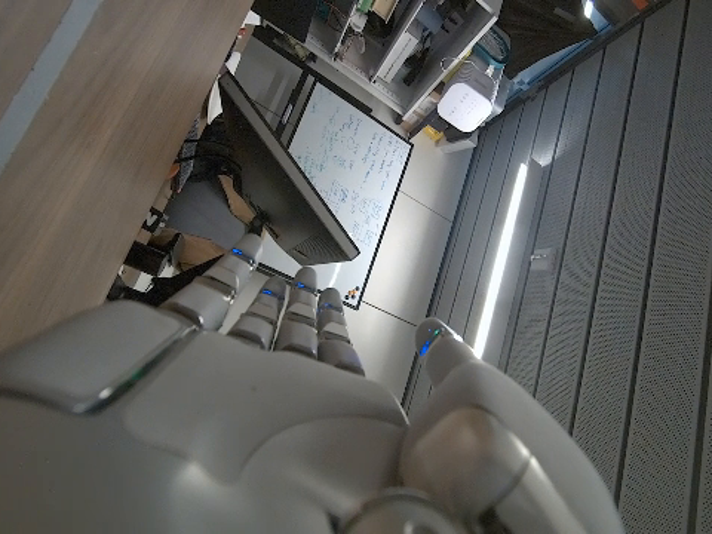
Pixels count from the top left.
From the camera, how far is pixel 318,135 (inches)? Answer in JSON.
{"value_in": 84.5}

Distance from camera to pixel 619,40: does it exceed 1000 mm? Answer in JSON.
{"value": true}

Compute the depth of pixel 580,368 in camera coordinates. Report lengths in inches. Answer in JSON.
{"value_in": 55.2}

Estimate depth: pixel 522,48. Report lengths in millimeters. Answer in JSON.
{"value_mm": 2198}

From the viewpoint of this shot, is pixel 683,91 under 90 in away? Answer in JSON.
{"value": true}

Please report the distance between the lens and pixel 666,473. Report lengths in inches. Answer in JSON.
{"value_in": 40.5}

